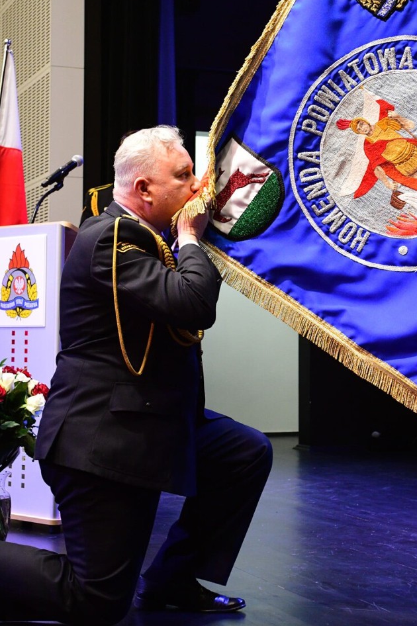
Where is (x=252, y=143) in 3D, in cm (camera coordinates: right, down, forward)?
(10, -38, 217)

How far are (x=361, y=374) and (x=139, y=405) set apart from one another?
491 millimetres

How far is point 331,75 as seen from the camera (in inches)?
81.9

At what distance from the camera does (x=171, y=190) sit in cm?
219

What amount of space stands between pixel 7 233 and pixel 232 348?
14.2ft

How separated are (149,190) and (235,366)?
5.98m

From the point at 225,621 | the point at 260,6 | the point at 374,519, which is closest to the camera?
the point at 225,621

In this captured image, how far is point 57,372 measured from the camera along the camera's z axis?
7.43ft

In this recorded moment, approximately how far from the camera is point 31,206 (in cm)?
571

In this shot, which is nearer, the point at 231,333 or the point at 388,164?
the point at 388,164

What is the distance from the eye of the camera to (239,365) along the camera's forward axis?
8.13 meters

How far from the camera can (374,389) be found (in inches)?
310

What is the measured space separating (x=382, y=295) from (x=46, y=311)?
6.45 ft

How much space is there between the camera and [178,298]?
205 cm

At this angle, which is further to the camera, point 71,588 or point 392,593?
point 392,593

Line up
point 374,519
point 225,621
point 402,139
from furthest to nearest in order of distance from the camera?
1. point 374,519
2. point 225,621
3. point 402,139

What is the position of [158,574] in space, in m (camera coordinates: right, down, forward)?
(-0.13, 0.67, 2.47)

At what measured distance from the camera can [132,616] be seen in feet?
7.89

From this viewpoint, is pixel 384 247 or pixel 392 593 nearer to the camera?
pixel 384 247

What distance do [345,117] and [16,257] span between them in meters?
2.10

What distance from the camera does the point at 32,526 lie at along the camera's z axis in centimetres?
389

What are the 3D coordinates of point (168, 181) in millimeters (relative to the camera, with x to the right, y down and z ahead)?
(-91, -300, 2188)

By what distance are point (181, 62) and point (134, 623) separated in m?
5.91
